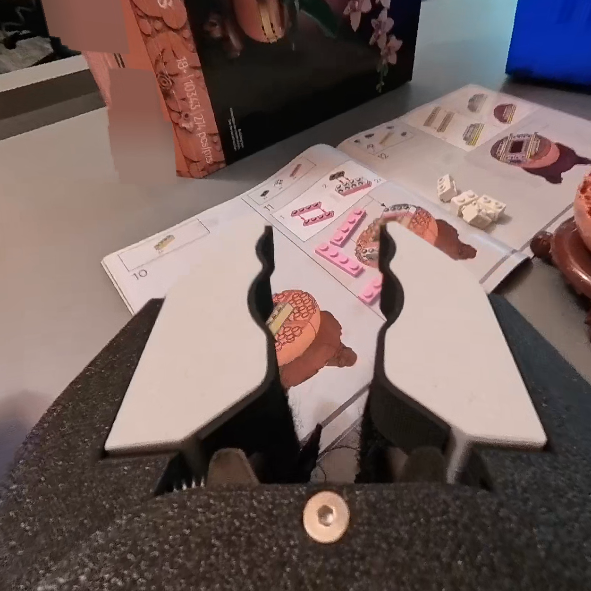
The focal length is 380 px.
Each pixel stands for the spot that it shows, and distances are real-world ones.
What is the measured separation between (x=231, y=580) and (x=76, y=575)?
19mm

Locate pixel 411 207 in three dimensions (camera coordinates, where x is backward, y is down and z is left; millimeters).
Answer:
(-238, -59, -78)

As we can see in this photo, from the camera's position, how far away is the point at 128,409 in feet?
0.241

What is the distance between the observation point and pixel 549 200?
0.797 ft

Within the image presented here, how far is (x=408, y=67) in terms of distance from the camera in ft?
1.199

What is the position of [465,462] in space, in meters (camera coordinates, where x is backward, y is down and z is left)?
(-0.065, 0.027, -0.029)

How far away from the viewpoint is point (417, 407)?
0.068 m

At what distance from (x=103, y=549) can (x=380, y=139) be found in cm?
32.0

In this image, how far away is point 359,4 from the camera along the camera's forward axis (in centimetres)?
28.4

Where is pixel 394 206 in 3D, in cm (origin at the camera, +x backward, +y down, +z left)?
(-24.1, -6.0, -6.8)

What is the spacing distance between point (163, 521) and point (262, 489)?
0.043ft

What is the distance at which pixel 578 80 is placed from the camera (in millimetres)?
329

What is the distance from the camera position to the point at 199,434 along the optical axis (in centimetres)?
6.9

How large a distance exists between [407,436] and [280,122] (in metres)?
0.297

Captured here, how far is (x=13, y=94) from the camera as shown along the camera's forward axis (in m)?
0.438

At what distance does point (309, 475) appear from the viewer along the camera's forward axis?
15.8 centimetres

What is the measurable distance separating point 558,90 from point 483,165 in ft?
0.585

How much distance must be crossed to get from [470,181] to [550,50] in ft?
0.657
